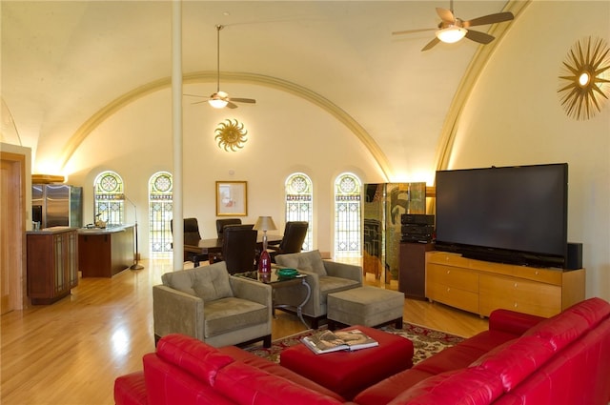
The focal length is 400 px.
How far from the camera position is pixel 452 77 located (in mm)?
6574

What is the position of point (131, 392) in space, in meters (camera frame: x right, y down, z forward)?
(-0.98, 1.07, 2.27)

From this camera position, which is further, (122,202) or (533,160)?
(122,202)

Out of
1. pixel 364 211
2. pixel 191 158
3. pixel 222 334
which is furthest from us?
pixel 191 158

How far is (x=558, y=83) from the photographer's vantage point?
4.88 meters

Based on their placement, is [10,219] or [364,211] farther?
[364,211]

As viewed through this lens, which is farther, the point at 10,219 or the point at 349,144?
the point at 349,144

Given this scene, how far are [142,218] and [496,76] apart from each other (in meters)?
7.76

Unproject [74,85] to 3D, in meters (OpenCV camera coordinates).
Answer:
(-4.16, -2.12, 7.29)

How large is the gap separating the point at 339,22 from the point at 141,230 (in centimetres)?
647

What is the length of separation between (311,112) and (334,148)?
0.99m

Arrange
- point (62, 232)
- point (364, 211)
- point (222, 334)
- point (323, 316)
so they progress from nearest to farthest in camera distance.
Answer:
point (222, 334)
point (323, 316)
point (62, 232)
point (364, 211)

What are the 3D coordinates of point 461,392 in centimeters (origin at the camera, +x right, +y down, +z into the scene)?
(57, 69, 146)

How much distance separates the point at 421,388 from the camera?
154 centimetres

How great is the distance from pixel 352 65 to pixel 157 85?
15.2 ft

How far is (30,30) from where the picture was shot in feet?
17.8

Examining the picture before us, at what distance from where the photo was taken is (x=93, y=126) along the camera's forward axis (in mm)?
9016

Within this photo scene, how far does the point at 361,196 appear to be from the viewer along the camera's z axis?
32.1 feet

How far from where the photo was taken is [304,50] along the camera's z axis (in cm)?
707

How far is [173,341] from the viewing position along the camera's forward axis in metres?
1.99

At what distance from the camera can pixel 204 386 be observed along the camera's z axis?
1743 millimetres

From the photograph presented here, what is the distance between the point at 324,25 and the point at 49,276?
525 centimetres

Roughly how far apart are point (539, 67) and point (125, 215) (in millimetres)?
8629
